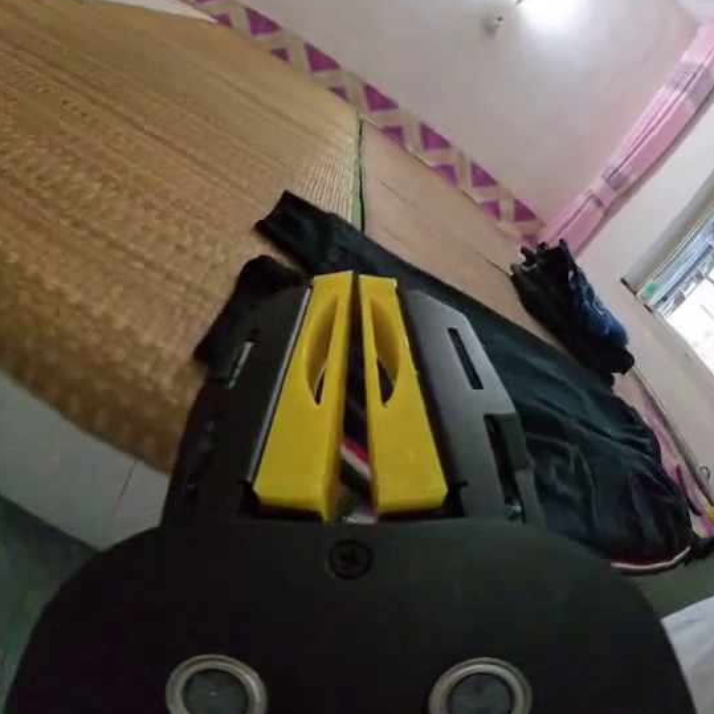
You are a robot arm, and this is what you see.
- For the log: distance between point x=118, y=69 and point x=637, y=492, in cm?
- 125cm
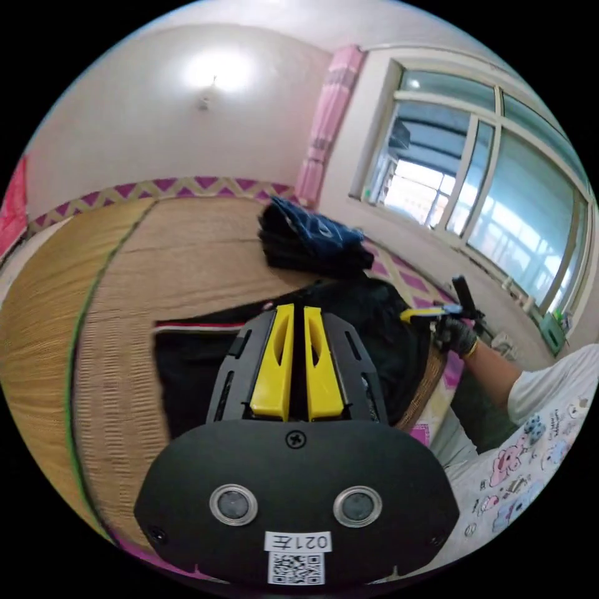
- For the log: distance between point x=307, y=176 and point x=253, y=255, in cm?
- 156cm
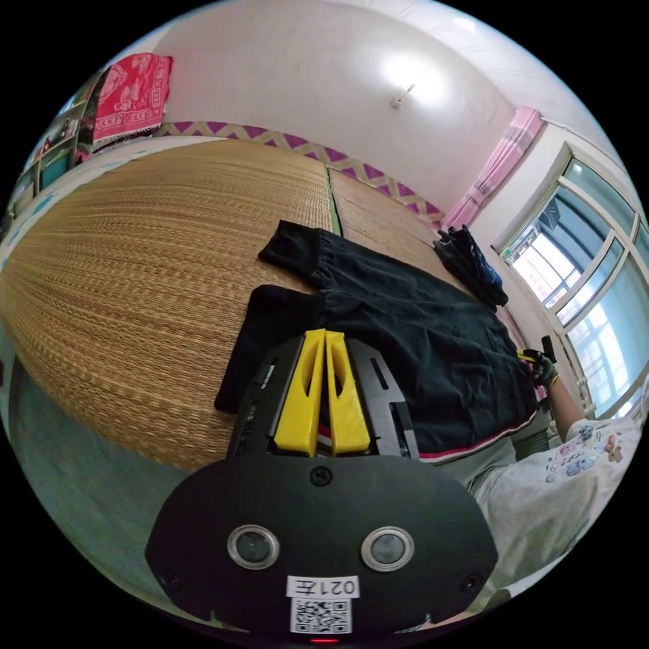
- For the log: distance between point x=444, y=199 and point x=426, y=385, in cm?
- 260cm
